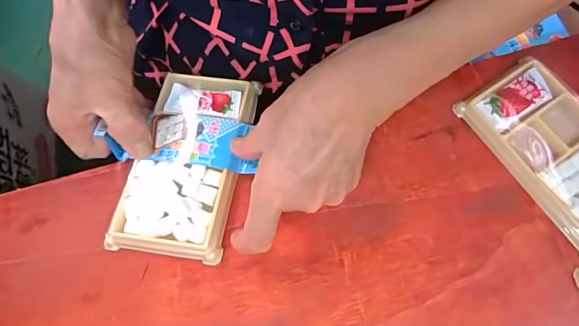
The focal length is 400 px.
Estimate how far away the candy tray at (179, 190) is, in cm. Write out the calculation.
Endpoints: (203, 76), (161, 254)
Physical size ≈ 13.2 cm
Size in the image = √((203 - 161)² + (254 - 76)²) = 183 px
Distance = focal length × physical size / size in the image = 400 × 13.2 / 183 = 28.9 cm
